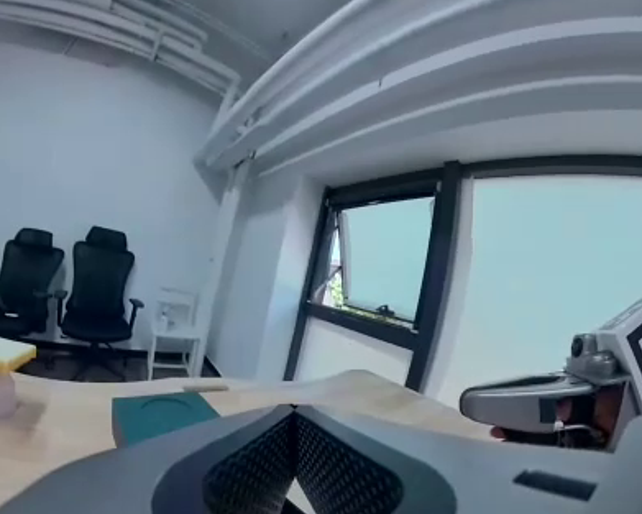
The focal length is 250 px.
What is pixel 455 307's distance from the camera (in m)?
1.125

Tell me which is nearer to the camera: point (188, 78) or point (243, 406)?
point (243, 406)

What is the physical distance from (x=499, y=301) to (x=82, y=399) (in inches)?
56.81

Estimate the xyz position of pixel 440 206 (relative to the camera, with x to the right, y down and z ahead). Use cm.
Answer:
(61.0, -26.6, 121.6)

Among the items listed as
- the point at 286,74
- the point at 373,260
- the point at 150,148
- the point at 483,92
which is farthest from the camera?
the point at 150,148

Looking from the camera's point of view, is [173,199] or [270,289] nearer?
[270,289]

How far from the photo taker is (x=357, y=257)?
1891 millimetres

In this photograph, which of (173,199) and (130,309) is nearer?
(130,309)

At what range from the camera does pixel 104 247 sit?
64.58 inches

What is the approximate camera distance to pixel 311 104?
128.0cm

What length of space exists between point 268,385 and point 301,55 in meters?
1.320

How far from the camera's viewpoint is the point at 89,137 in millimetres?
1565

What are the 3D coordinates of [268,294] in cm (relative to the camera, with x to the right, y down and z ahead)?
(-36.3, 25.9, 166.8)

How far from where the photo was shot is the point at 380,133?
1.279m

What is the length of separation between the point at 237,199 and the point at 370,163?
1.215 metres

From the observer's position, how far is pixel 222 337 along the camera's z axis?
2.131 metres

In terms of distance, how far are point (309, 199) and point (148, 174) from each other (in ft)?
5.109

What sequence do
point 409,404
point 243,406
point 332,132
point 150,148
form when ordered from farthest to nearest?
point 150,148
point 332,132
point 409,404
point 243,406

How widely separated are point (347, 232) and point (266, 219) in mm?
649

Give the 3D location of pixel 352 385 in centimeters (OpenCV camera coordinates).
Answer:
(11.4, 44.0, 78.6)

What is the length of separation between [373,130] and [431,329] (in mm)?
1087

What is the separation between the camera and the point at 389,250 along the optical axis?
5.401 ft

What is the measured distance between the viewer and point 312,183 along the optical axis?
6.036 ft
